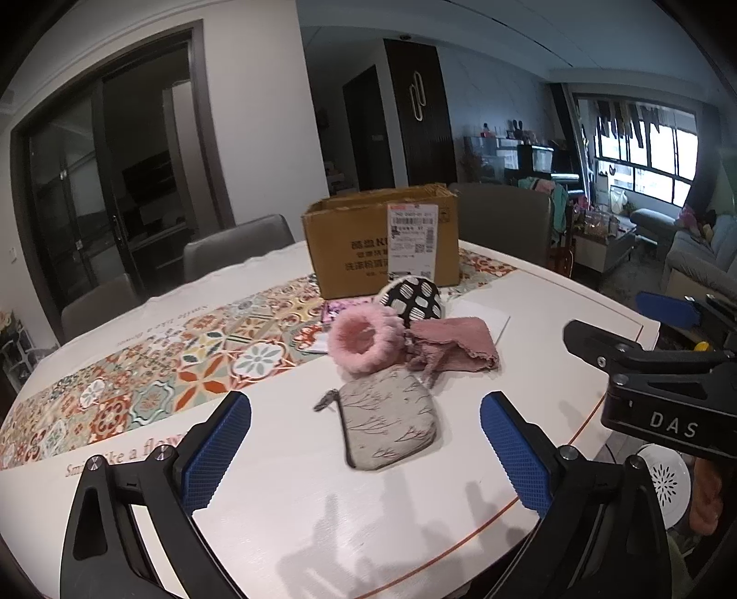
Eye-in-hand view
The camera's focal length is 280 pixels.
### What distance is there between the grey zip pouch located at x=389, y=422 and the spot at x=505, y=111?
A. 8.6 ft
B. 5.5 ft
C. 21.2 ft
D. 13.5 ft
D

### Going by depth from the camera, is the spot at x=427, y=90 the nearer one relative to the grey zip pouch located at x=389, y=422?
A. No
B. Yes
A

### distance from the spot at x=423, y=192 to the spot at x=276, y=540?
A. 1.8 ft
B. 1.2 ft
C. 4.0 ft
D. 2.7 ft
A

